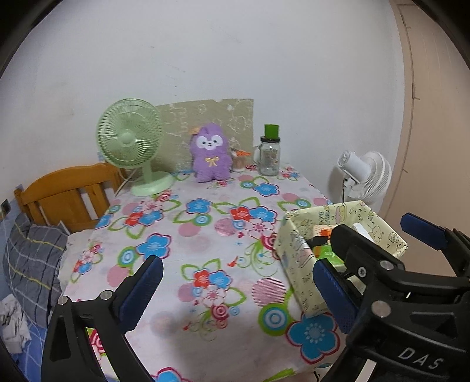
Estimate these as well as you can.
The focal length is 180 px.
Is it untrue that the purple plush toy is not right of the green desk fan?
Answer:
yes
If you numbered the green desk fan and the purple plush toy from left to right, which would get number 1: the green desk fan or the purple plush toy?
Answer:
the green desk fan
